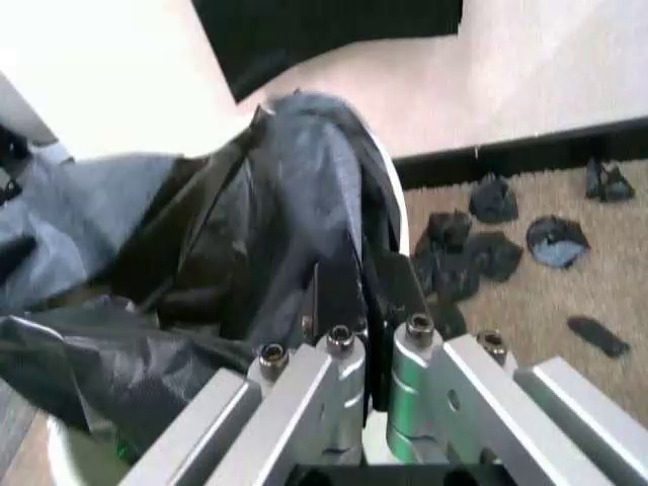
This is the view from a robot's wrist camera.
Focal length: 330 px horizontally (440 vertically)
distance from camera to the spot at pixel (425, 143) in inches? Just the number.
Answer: 20.2
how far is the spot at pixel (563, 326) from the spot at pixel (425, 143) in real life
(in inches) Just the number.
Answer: 10.3
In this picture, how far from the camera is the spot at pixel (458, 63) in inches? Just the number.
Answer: 17.0
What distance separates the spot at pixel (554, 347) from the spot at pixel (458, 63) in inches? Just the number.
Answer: 11.4
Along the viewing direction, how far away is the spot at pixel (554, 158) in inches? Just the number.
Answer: 18.8
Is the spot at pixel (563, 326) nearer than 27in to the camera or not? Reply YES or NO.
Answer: YES.
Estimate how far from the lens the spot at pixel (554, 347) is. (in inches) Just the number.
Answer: 14.8
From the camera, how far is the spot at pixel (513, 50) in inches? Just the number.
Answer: 16.0
